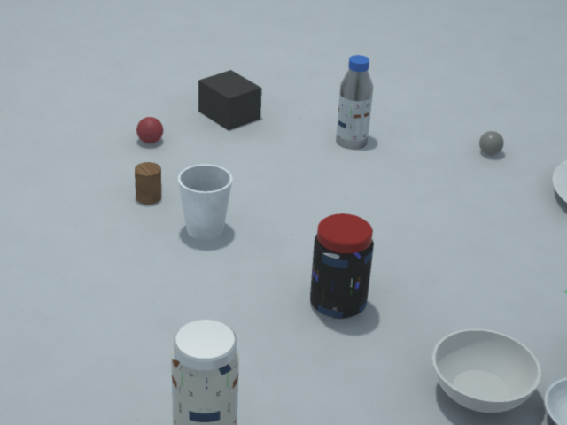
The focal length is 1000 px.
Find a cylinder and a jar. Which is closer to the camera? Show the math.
Cylinder: pixel (148, 182), depth ≈ 134.4 cm
Jar: pixel (341, 266), depth ≈ 112.9 cm
Depths: 112.9 < 134.4
Closer to the camera: jar
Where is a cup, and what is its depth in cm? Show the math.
Pixel: (205, 204)
Opposite edges: (205, 164), (205, 239)
Size in pixels = 239 − 164 = 75 px
Physical size ≈ 9.8 cm
Distance from the camera = focal length × physical size ÷ size in pixels = 1000 × 9.8 ÷ 75 = 130.7 cm
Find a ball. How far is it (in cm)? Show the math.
Pixel: (491, 142)
Opposite edges: (479, 142), (503, 142)
Size in pixels = 503 − 479 = 24 px
Physical size ≈ 3.5 cm
Distance from the camera = focal length × physical size ÷ size in pixels = 1000 × 3.5 ÷ 24 = 145.8 cm
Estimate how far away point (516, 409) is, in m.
1.07
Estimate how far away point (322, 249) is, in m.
1.14
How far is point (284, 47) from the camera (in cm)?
181.2
